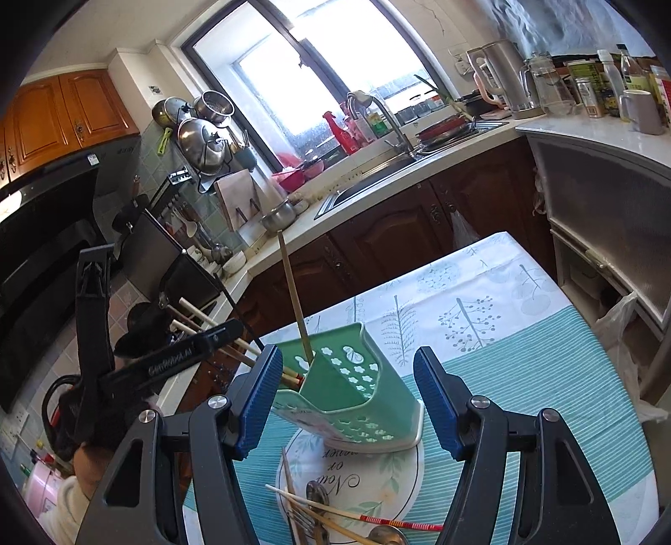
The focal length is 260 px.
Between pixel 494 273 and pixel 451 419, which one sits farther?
pixel 494 273

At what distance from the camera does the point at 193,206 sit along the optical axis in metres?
0.970

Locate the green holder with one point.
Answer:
[357, 403]

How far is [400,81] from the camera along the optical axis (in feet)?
3.304

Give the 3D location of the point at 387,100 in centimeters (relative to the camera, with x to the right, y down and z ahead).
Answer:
(21.5, -98.4, 107.1)

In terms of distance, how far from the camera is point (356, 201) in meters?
0.766

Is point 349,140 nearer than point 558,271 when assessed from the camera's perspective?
No

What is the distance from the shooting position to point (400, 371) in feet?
1.094

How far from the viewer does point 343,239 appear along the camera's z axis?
2.754 feet

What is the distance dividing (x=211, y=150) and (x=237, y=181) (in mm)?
201

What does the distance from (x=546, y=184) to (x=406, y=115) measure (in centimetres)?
82.7

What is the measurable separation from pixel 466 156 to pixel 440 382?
0.780 metres

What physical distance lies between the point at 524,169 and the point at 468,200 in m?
0.242

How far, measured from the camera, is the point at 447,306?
0.376 metres

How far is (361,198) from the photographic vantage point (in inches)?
29.90

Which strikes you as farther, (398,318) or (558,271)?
(558,271)

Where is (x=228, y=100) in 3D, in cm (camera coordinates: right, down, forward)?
(-64.8, -103.0, 101.8)

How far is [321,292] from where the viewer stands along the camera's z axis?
961mm
